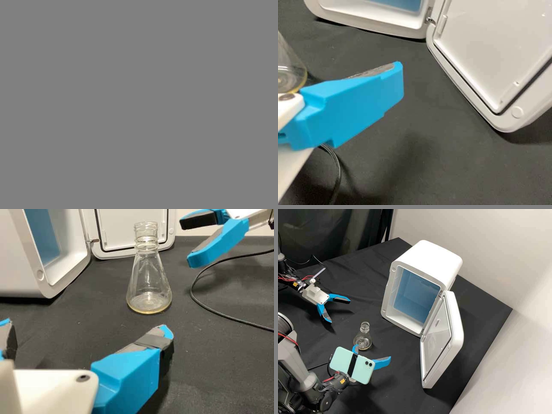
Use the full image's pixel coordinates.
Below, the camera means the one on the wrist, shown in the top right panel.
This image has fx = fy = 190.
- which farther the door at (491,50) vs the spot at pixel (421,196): door at (491,50)
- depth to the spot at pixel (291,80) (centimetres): 26.3
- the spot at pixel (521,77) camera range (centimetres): 24.2
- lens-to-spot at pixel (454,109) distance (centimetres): 31.5
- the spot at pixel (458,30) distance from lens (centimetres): 32.5
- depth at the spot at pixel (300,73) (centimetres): 27.6
